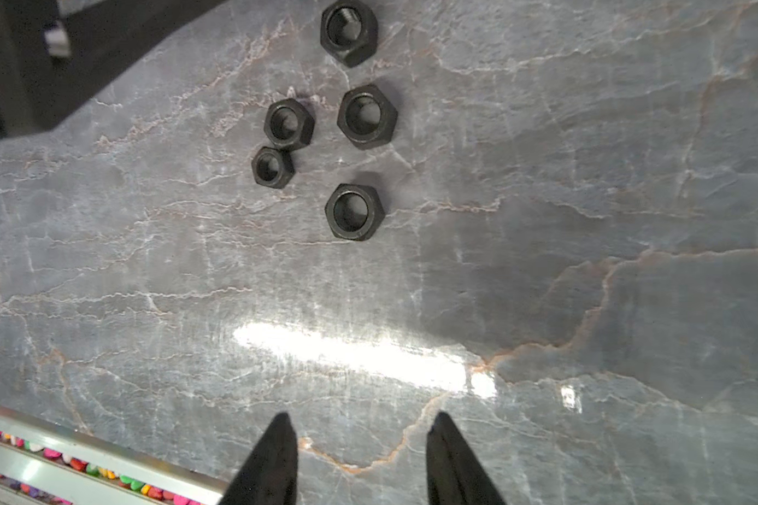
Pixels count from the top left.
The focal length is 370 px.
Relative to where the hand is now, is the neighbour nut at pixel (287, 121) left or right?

left

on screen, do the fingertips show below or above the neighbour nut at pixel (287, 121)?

below

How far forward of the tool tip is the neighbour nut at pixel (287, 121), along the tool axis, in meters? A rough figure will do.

0.12 m

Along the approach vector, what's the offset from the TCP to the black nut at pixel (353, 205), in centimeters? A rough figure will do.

10 cm

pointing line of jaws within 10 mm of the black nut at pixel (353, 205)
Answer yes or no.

no

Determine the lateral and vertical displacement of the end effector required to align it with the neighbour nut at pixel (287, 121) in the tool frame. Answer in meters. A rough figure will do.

left by 0.04 m, up by 0.05 m

